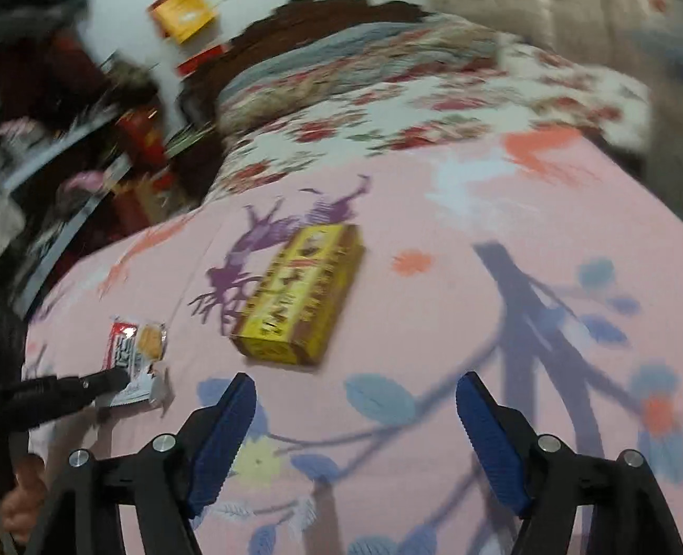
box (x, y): x=303, y=298
